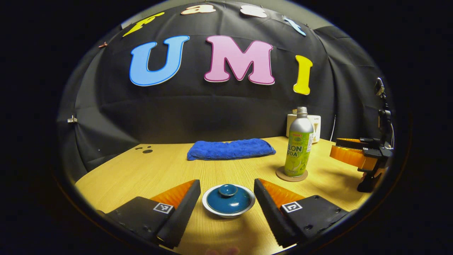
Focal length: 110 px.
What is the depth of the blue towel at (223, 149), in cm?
40.1
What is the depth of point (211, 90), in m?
0.473
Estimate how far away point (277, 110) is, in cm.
54.2
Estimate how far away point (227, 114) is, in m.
0.520
